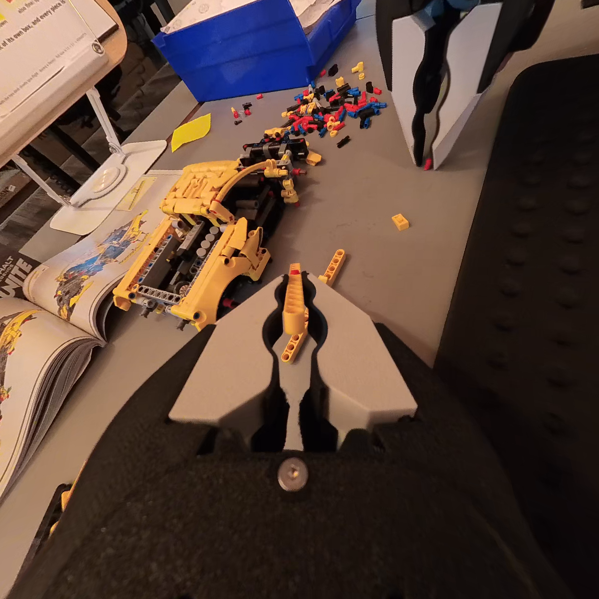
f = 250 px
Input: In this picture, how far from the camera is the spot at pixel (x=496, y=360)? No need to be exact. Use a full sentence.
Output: Along the camera's viewing axis, the spot at pixel (x=496, y=360) is 13 cm out.
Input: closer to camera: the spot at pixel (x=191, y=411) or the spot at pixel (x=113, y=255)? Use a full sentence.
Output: Comparing how far the spot at pixel (x=191, y=411) and the spot at pixel (x=113, y=255) are from the camera, the nearer is the spot at pixel (x=191, y=411).
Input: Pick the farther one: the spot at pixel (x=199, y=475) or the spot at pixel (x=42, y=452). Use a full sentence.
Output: Between the spot at pixel (x=199, y=475) and the spot at pixel (x=42, y=452), the one lying at greater depth is the spot at pixel (x=42, y=452).
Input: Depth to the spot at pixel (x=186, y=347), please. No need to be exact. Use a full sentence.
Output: The spot at pixel (x=186, y=347) is at a depth of 8 cm.
